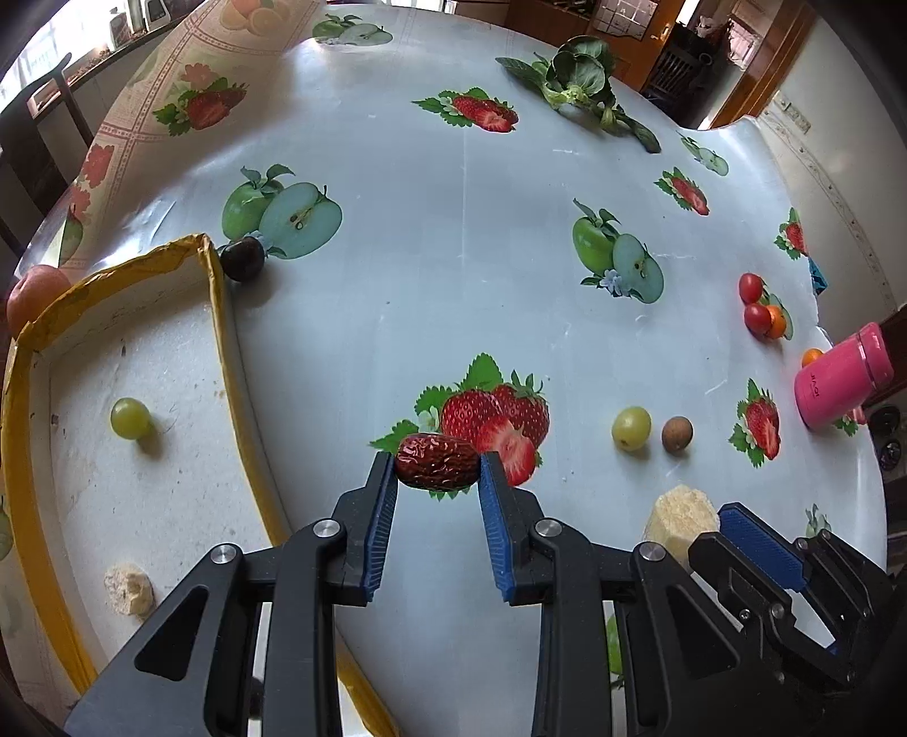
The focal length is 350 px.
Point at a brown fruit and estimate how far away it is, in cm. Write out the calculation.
Pixel: (429, 461)
Edges: (395, 459), (479, 465)
Apparent size = √((479 - 395)² + (465 - 459)²) = 84 px
Real size ≈ 2.7 cm
Depth = focal length · real size / apparent size = 350 · 2.7 / 84 = 11.3 cm
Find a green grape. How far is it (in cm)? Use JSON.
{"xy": [631, 428], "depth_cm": 17.7}
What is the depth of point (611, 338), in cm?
21.3
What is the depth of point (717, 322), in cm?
23.4
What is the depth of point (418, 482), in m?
0.11
